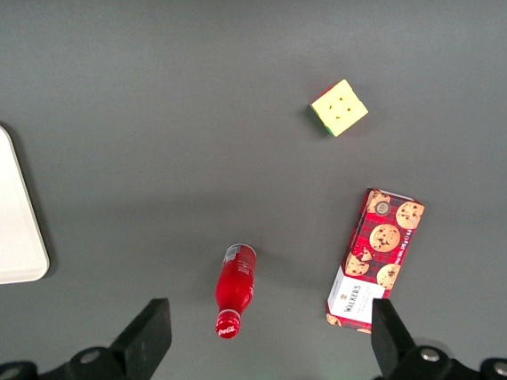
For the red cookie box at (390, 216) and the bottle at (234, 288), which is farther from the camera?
My answer is the red cookie box.
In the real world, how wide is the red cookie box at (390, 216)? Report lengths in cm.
roughly 9.0 cm
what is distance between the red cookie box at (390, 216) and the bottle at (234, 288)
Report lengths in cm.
Looks like 25.7 cm.
